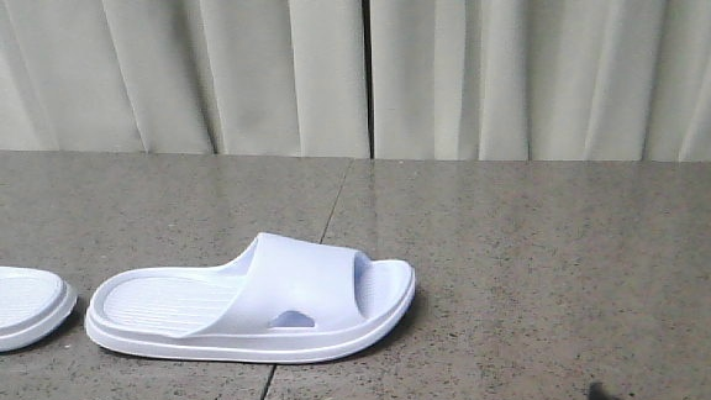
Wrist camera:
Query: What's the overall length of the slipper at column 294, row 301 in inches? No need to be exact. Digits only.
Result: 9
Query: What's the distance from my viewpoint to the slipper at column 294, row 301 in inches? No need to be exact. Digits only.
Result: 16
